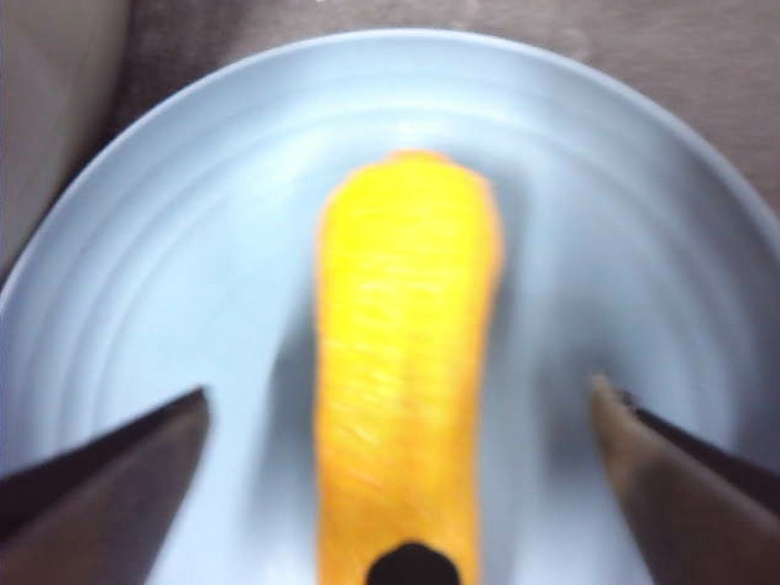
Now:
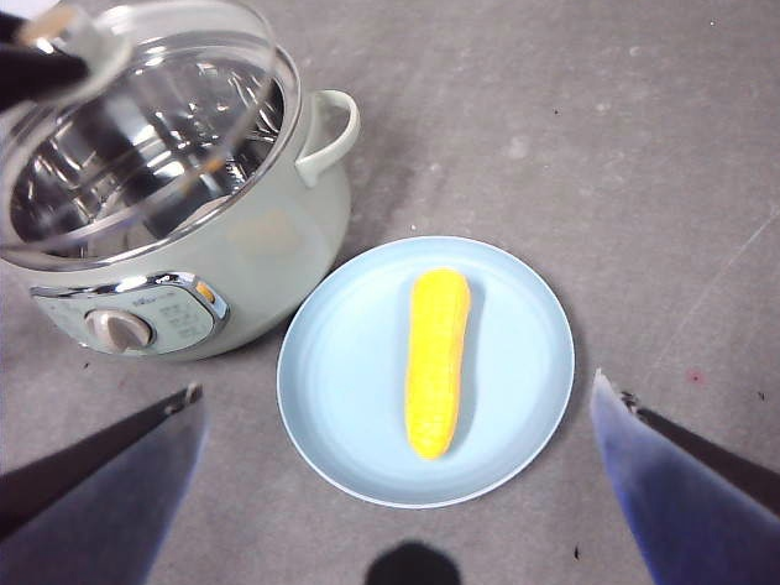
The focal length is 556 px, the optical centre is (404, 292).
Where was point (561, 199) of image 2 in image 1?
out of view
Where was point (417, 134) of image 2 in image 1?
out of view
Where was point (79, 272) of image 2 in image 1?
out of view
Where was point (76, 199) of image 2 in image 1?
out of view
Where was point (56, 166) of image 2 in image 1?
out of view
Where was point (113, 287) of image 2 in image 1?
out of view
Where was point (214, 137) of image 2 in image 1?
out of view
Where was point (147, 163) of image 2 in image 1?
out of view
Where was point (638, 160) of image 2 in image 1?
out of view
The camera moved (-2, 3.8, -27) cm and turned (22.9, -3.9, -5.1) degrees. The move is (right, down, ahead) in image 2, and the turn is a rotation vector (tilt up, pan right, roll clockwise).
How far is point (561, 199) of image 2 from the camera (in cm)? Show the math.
Same point in image 1: out of view, so can't triangulate
Depth ≈ 45.4 cm
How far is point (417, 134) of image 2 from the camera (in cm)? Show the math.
Same point in image 1: out of view, so can't triangulate
Depth ≈ 53.2 cm
